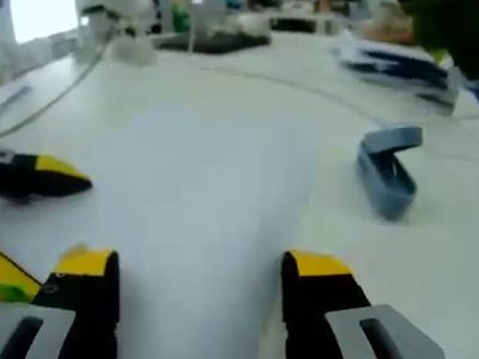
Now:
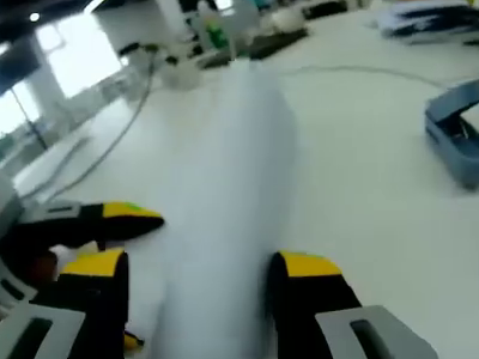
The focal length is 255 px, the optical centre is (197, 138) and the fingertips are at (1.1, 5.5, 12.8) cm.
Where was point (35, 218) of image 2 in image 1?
out of view
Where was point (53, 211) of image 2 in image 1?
out of view
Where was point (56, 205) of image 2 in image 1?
out of view
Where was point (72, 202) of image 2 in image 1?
[5, 149]
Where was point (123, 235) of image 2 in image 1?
[52, 191]
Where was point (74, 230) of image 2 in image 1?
[3, 178]
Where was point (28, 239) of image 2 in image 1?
out of view
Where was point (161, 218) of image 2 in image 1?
[89, 181]
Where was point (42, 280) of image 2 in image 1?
out of view
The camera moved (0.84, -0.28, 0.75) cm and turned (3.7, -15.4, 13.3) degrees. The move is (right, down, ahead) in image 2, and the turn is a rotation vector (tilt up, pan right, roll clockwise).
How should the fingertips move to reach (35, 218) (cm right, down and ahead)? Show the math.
In image 1: out of view, so can't triangulate
Depth by eye: about 17.6 cm
Right of the camera: about -13.8 cm
Down from the camera: about 6.8 cm
Offset = (right, down, depth) - fingertips = (-13.8, 6.8, 17.6) - (1.1, 5.5, 12.8) = (-14.9, 1.3, 4.8) cm
Between the fingers? no
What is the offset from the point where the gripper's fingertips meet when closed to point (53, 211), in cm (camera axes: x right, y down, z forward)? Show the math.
In image 1: out of view, so can't triangulate
Depth by eye: about 18.7 cm
Right of the camera: about -12.4 cm
Down from the camera: about 6.2 cm
Offset = (right, down, depth) - fingertips = (-12.4, 6.2, 18.7) - (1.1, 5.5, 12.8) = (-13.5, 0.7, 5.9) cm
Between the fingers? no
